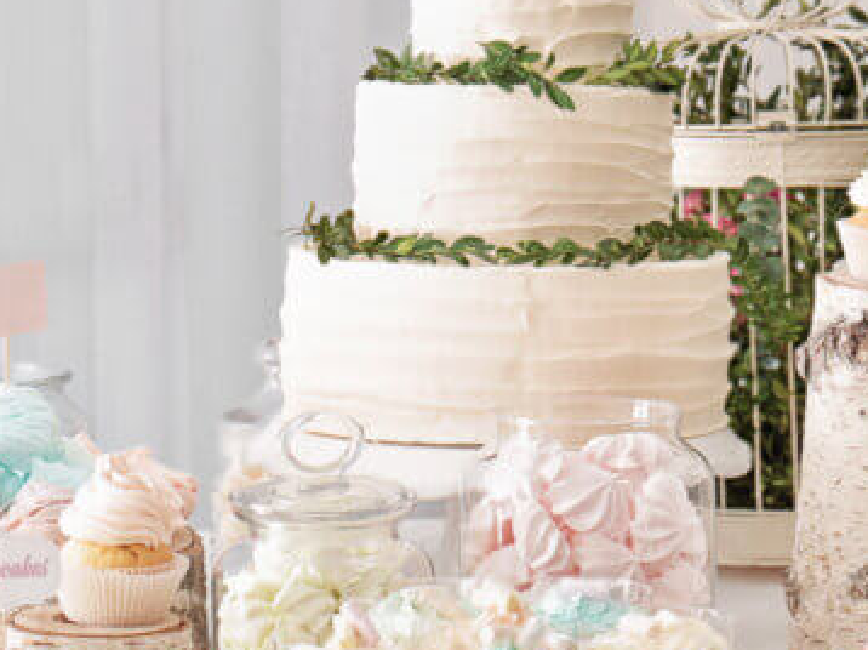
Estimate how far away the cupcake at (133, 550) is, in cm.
160.3
